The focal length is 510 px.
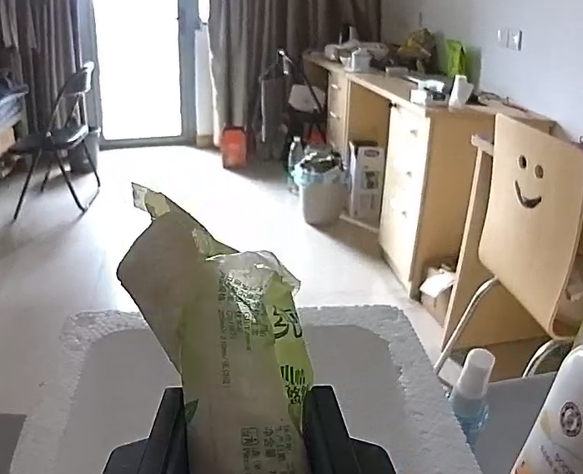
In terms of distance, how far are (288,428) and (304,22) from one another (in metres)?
3.451

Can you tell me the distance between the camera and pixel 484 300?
4.749 feet

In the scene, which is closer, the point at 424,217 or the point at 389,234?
the point at 424,217

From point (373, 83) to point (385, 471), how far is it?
213.2cm

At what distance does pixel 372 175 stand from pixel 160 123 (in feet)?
5.823

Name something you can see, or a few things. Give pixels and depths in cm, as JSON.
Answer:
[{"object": "green-and-white plastic pack", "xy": [236, 356], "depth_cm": 9.1}, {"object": "white pump bottle", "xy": [578, 440], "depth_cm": 24.4}, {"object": "small spray bottle", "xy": [474, 385], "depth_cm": 26.9}]

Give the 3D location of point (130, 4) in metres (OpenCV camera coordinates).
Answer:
(-1.044, -1.579, 3.080)

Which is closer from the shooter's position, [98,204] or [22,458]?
[22,458]

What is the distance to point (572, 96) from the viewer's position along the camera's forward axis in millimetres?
1562

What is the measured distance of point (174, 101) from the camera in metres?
3.423

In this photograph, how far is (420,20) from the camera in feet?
8.735

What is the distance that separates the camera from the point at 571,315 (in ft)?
3.177

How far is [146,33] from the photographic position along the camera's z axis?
3.195 meters

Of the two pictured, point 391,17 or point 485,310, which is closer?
point 485,310

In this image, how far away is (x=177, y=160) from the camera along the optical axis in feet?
10.497

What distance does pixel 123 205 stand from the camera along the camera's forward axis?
253.0 centimetres

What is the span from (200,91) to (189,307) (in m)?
3.494

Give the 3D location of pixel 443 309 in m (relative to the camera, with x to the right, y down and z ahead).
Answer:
(0.511, 0.236, 1.660)
